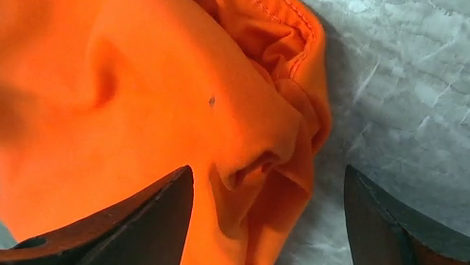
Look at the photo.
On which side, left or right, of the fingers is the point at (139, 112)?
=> left
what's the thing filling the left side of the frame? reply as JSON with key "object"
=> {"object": "orange cloth"}
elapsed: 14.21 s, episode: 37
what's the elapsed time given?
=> 14.21 s
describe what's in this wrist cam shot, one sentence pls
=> A bunched-up piece of orange fabric lies on a mottled grey surface, with two dark gripper fingers reaching in from the bottom edge.
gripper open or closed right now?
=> open
